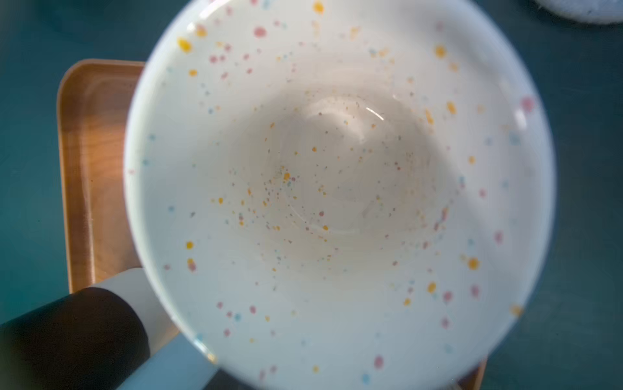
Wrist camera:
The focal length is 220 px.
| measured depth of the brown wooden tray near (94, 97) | 16.9 centimeters |
